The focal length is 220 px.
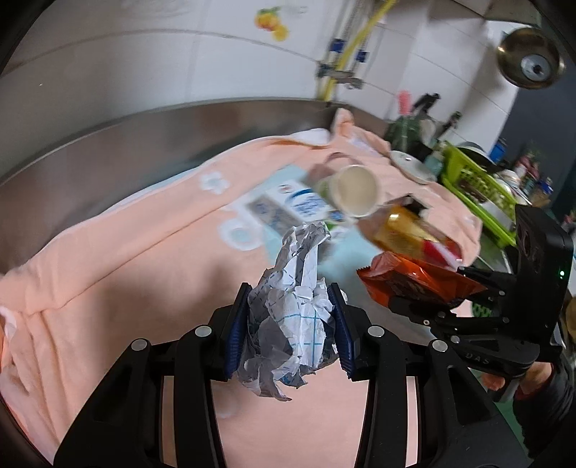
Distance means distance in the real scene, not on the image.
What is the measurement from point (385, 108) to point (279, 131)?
0.470m

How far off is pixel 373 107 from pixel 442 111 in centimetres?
36.1

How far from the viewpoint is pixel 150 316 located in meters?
0.161

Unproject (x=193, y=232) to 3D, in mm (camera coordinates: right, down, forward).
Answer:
(-114, 0, 244)

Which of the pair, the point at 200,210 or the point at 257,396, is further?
the point at 200,210

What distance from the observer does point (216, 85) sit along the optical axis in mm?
277

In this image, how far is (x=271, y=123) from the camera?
0.421 m

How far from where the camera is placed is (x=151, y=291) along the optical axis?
0.178 m

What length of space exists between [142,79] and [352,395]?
405mm

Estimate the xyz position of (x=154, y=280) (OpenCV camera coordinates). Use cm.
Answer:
(-13.4, 4.8, 18.7)

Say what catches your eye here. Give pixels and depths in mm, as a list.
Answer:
- peach cloth (118, 259): 178 mm

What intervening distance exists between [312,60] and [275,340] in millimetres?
570

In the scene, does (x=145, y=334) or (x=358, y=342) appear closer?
(x=358, y=342)

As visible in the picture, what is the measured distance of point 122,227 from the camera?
194mm

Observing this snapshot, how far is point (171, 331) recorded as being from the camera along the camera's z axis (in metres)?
0.160

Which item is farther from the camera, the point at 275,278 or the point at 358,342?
the point at 275,278

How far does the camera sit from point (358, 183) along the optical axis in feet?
0.941

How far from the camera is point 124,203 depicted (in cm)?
21.4
